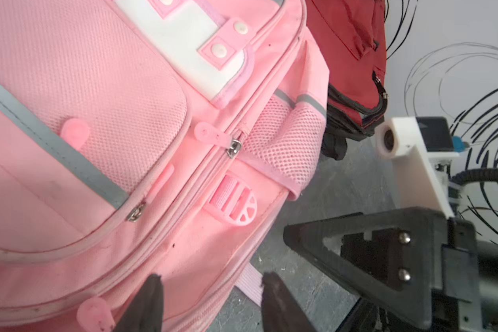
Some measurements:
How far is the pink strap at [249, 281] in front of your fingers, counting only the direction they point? 107 millimeters
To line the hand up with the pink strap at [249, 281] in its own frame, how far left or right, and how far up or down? 37 millimeters to the right; 149 millimeters down
